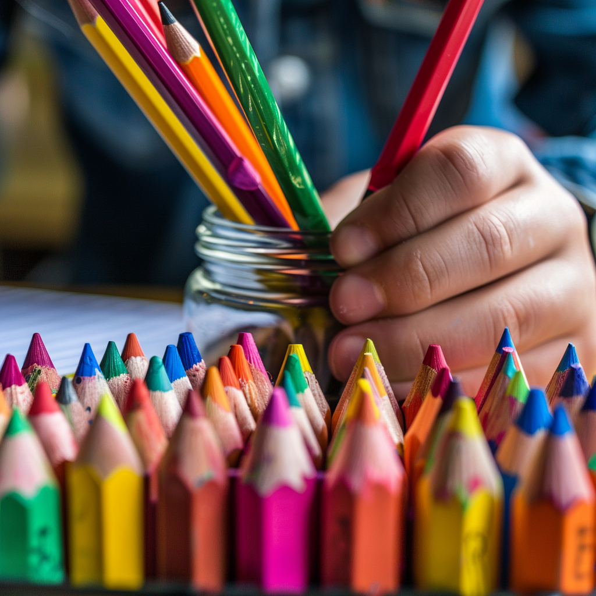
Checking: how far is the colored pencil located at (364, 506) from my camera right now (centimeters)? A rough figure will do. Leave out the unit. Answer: 9
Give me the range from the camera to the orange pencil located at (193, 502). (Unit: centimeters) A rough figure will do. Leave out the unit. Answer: 9
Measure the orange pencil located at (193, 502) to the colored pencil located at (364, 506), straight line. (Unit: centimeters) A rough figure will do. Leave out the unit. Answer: 2
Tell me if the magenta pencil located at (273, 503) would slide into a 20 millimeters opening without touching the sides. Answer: Yes.
